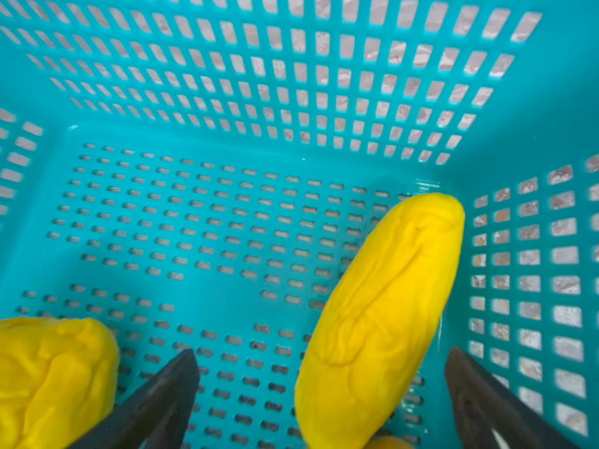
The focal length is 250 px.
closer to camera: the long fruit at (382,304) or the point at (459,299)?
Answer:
The long fruit at (382,304).
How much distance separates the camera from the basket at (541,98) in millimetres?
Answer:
96 mm.
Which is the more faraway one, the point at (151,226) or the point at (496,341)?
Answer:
The point at (151,226).
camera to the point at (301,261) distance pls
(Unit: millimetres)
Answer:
159 mm.
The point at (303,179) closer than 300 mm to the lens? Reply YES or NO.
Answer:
YES.
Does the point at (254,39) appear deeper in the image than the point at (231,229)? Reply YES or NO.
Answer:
NO.
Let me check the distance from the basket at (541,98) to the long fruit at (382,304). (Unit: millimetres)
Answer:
105 mm.
